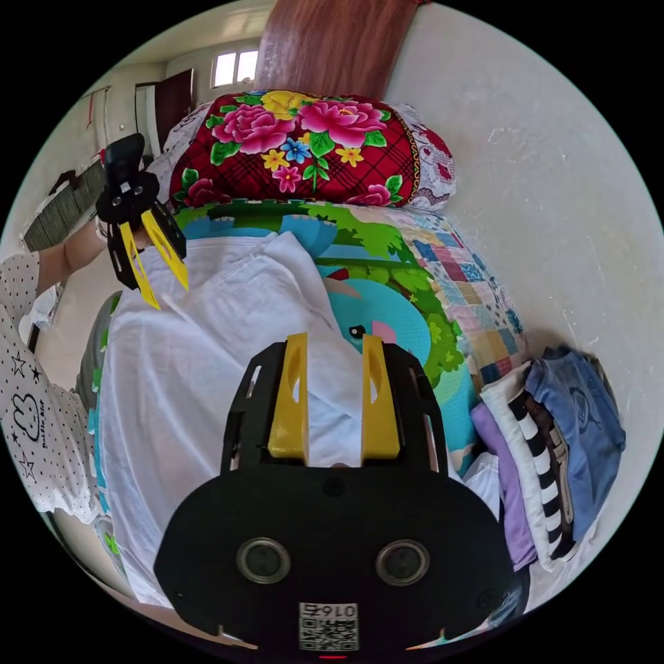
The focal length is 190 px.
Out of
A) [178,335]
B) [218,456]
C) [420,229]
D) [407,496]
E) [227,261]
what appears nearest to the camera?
[407,496]

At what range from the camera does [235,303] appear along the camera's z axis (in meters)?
0.233

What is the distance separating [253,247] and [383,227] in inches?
11.07

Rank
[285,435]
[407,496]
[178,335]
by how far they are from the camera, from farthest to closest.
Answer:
1. [178,335]
2. [285,435]
3. [407,496]

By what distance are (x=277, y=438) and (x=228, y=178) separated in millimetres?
462

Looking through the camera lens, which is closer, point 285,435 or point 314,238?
point 285,435

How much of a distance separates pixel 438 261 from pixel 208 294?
0.466 m

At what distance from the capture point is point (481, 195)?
35.4cm

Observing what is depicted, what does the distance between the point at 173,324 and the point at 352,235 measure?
0.338m

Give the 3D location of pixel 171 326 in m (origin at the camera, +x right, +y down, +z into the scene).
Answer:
(-0.211, -0.014, 0.200)

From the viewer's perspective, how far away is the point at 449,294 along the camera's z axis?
1.130ft

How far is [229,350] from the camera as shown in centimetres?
20.5

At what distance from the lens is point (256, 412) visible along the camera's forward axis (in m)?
0.069

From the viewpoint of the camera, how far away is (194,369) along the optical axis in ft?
0.616

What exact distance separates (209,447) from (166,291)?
0.735ft

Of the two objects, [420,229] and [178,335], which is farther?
[420,229]

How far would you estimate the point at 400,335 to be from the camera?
26.7 centimetres

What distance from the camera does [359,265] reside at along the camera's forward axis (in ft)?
1.030

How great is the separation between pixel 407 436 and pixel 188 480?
22.2 centimetres

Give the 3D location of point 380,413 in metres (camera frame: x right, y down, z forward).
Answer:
(0.018, 0.029, 0.070)

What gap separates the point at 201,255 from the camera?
26.0cm

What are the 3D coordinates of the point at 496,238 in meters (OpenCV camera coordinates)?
(0.422, -0.258, 0.358)

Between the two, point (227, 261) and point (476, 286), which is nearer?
point (227, 261)
